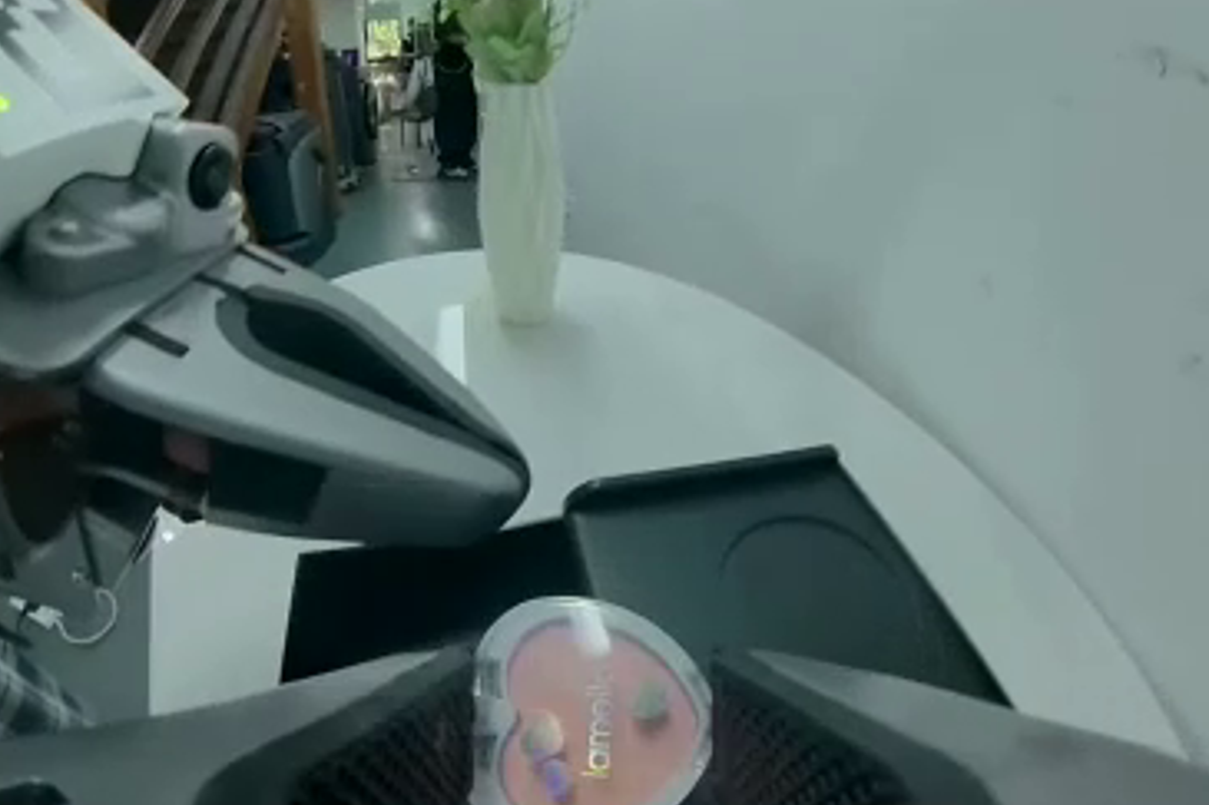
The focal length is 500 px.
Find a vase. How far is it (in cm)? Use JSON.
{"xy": [515, 144], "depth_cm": 36.3}
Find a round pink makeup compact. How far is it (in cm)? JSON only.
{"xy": [591, 703], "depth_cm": 9.7}
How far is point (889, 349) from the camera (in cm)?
44.7
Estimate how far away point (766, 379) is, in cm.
43.6
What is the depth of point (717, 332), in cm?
49.3
